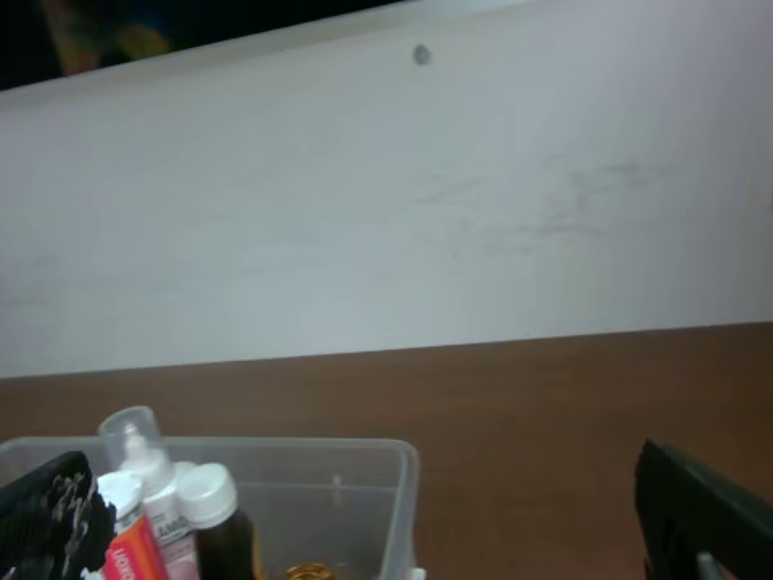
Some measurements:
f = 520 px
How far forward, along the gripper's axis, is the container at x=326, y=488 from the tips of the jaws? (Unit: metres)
0.179 m.

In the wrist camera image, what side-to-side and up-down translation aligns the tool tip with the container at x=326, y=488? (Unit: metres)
0.013 m left, 0.185 m down.

